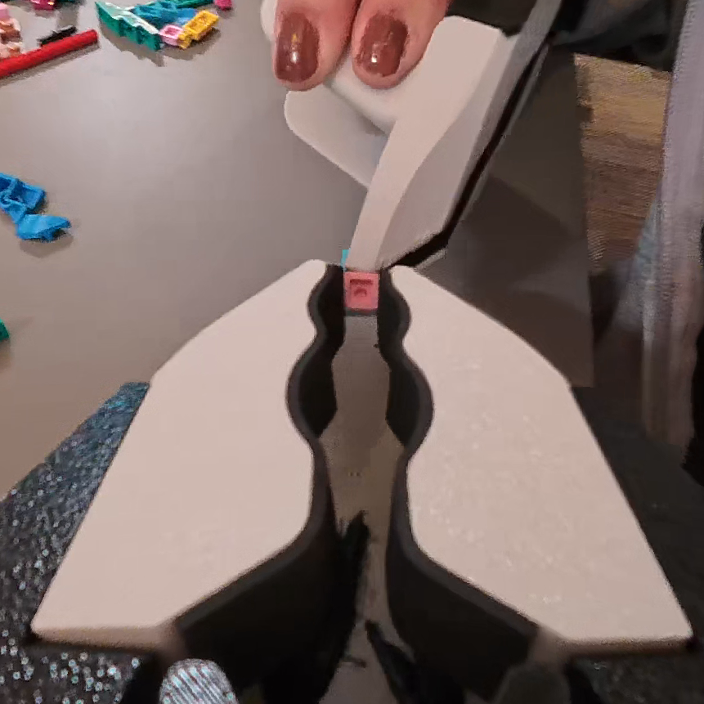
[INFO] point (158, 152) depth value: 24.4 cm
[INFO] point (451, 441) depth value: 8.6 cm
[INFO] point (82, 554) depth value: 7.2 cm
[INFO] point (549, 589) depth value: 6.9 cm
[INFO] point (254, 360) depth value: 10.0 cm
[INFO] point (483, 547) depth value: 7.3 cm
